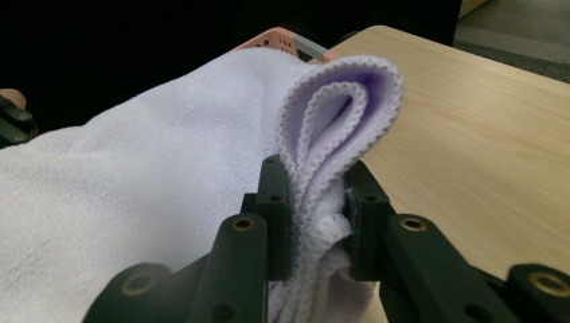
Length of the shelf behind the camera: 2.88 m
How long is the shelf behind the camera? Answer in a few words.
2.88 m

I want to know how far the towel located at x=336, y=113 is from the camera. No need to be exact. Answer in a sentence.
The towel located at x=336, y=113 has a depth from the camera of 9 centimeters.

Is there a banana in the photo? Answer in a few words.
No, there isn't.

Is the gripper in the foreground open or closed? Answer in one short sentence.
The gripper is closed on the fabric.

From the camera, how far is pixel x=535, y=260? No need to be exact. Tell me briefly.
Pixel x=535, y=260 lies at roughly 22 centimeters from the camera.

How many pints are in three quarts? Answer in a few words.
Six pints

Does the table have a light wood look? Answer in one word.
Yes

